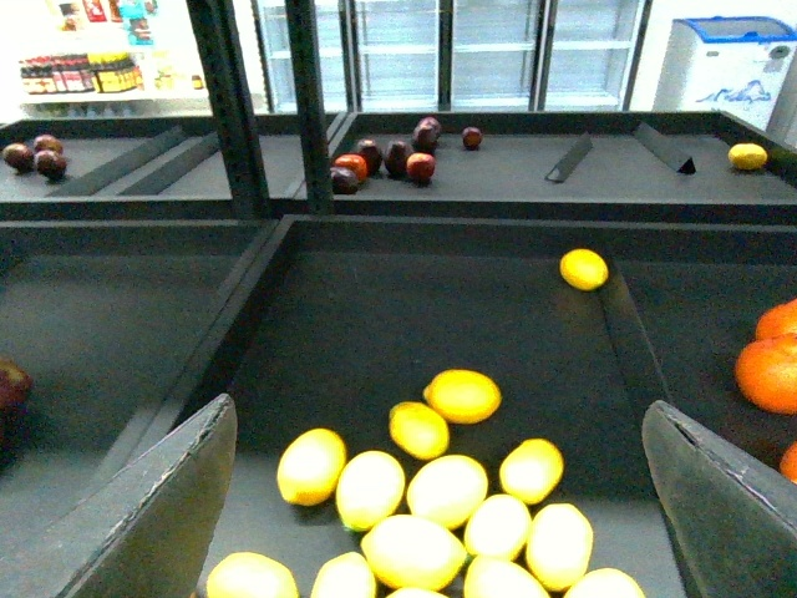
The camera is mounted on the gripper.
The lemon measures 84 millimetres across.
